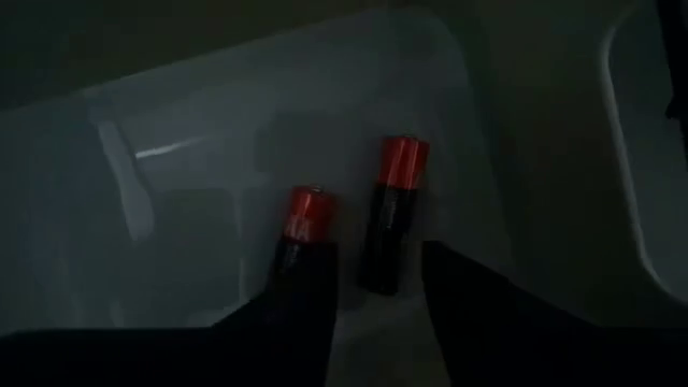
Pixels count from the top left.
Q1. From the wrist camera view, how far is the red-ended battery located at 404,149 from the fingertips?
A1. ~3.3 centimeters

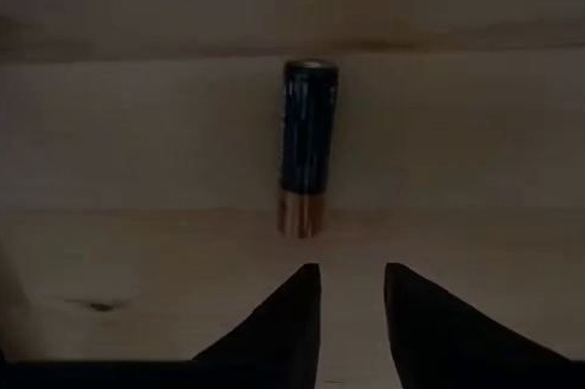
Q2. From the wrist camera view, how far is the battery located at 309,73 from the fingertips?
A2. ~5.7 centimeters

